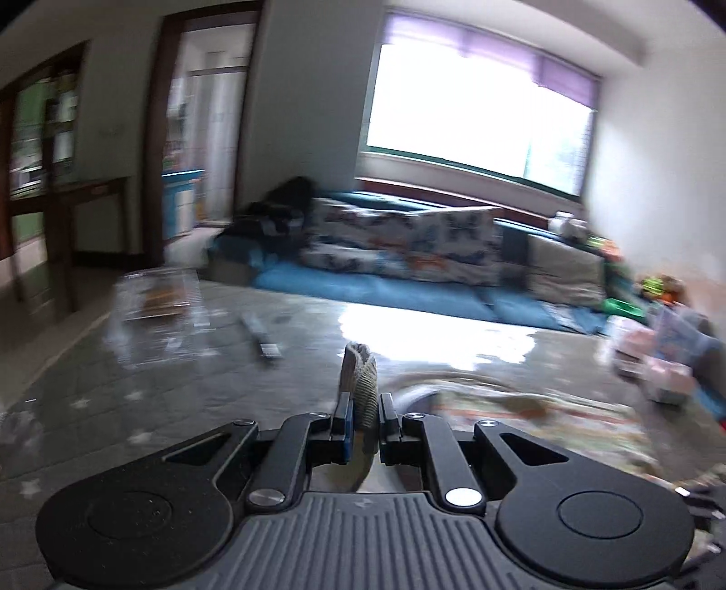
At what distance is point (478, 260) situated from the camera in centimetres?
187.6

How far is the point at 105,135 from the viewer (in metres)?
1.675

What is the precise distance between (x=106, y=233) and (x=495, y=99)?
3.352 metres

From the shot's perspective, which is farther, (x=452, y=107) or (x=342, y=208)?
(x=452, y=107)

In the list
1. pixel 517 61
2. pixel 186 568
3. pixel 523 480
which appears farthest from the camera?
pixel 517 61

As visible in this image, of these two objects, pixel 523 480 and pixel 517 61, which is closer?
pixel 523 480

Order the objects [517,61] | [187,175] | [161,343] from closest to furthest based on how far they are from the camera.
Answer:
[161,343]
[517,61]
[187,175]

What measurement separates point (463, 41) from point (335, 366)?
118.13 inches

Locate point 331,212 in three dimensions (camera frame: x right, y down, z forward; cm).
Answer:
(-19.7, -59.6, 181.8)

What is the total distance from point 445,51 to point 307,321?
282.2 cm

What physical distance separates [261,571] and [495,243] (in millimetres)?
2048

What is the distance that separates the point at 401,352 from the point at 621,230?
2.578 meters

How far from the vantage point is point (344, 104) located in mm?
1737

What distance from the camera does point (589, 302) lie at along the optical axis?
175.9 centimetres

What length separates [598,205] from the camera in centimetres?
230.0

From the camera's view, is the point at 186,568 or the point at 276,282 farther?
the point at 276,282

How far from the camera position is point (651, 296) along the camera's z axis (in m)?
1.544

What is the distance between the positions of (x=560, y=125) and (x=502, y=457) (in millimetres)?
3314

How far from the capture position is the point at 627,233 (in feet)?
6.383

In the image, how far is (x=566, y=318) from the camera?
63.50 inches

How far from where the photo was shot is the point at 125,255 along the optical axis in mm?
2083

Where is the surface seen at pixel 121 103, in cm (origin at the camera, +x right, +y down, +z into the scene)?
(-179.8, -158.1, 158.4)

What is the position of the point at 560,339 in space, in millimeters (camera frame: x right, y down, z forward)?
(398, 43, 609)
